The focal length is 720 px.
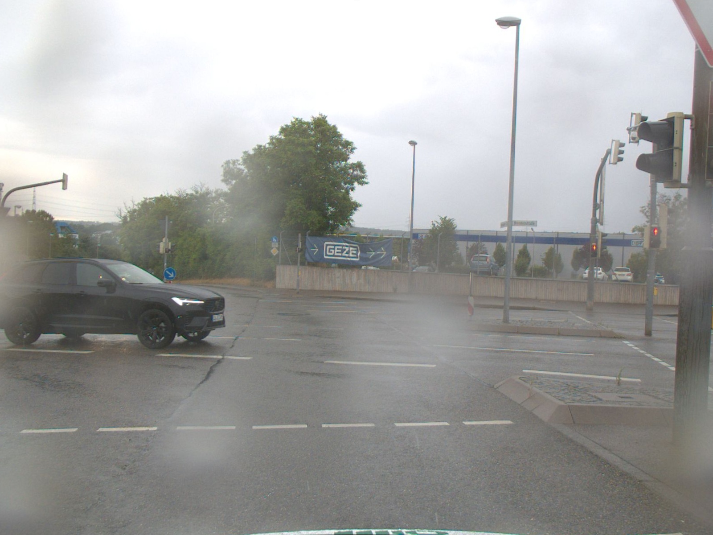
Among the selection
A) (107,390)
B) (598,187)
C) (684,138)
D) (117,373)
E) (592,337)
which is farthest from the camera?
(598,187)

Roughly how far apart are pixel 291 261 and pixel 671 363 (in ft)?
122

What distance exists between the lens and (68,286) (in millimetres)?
13886

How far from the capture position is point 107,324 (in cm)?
1364

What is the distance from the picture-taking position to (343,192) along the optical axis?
49.2 meters

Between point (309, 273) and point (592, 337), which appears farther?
point (309, 273)

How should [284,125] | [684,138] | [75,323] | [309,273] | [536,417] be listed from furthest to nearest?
[284,125]
[309,273]
[75,323]
[536,417]
[684,138]

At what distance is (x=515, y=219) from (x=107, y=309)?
36.4 feet

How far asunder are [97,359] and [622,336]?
40.6 ft

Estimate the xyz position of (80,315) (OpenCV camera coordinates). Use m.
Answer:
(-5.27, 0.87, 13.72)

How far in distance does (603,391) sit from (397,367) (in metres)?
3.50

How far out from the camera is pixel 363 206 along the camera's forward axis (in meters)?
49.0

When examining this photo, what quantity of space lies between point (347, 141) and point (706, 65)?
146 feet

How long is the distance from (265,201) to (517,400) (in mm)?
45195

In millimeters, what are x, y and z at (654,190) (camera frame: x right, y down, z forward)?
(2634, -647, 6357)

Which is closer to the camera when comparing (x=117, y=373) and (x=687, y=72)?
(x=687, y=72)

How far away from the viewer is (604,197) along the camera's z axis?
31.1 m

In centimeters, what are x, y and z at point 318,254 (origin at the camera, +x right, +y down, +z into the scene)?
(-236, -76, 4469)

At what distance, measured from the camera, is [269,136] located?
52940mm

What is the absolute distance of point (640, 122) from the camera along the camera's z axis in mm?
6544

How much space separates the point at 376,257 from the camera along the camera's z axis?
41510mm

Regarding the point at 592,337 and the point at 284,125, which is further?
the point at 284,125

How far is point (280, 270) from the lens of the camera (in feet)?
153
